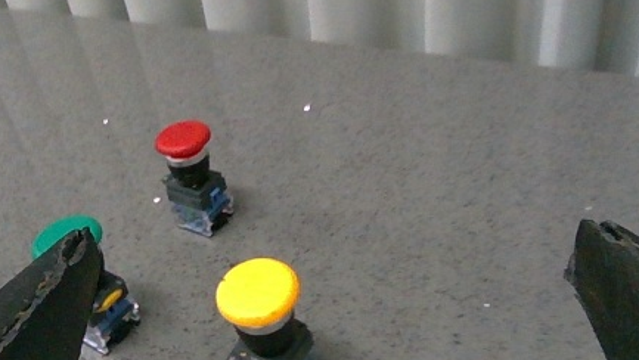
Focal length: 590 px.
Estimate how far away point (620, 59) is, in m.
0.57
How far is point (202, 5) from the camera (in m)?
0.79
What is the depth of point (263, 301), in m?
0.27
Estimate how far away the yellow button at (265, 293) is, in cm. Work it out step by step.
Physical size ≈ 3.9 cm
Endpoints: (216, 293), (298, 293)
Apparent size = 298 - 216 = 82 px
Depth = focal length · physical size / apparent size = 590 · 3.9 / 82 = 28.1 cm
